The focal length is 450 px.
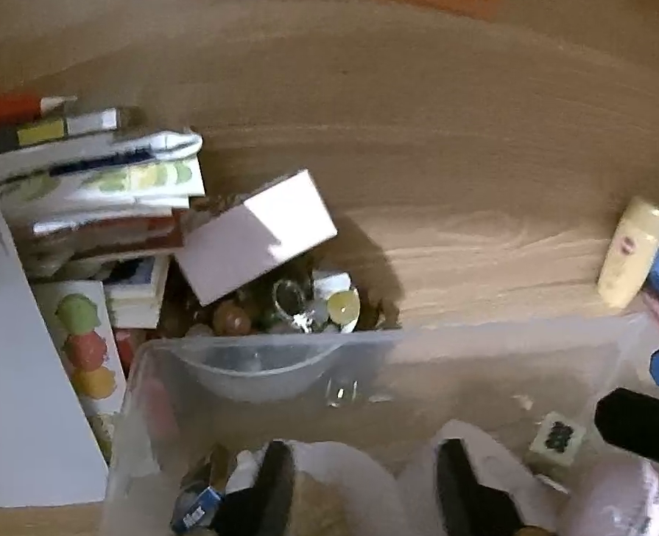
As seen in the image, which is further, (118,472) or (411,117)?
(411,117)

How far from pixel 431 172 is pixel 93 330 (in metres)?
0.22

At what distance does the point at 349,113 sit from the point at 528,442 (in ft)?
0.70

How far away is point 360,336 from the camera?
183 millimetres

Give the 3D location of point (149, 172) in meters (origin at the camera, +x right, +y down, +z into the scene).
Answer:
(-0.068, -0.038, 0.161)

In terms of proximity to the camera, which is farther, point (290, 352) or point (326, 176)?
point (326, 176)

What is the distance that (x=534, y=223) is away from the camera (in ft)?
1.09

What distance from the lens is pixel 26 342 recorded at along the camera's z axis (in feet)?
0.43

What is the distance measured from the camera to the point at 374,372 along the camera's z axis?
0.668 feet

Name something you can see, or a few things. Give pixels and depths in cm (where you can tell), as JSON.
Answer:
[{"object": "beige spiral shell", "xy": [322, 522], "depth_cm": 13.6}, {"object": "clear plastic bin", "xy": [440, 340]}, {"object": "pale pink box", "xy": [256, 237], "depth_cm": 20.1}]

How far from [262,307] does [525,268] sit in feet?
0.79

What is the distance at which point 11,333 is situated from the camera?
0.13 m

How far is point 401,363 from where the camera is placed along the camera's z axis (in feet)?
0.65

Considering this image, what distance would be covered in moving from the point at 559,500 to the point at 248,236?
17.8 cm

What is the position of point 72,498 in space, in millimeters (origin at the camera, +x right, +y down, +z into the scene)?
(-129, 105, 173)

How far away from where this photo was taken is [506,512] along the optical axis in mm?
81

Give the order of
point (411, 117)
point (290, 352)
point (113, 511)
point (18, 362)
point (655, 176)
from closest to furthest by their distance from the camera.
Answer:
point (113, 511), point (18, 362), point (290, 352), point (411, 117), point (655, 176)

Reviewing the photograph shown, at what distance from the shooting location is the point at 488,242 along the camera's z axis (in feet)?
1.08
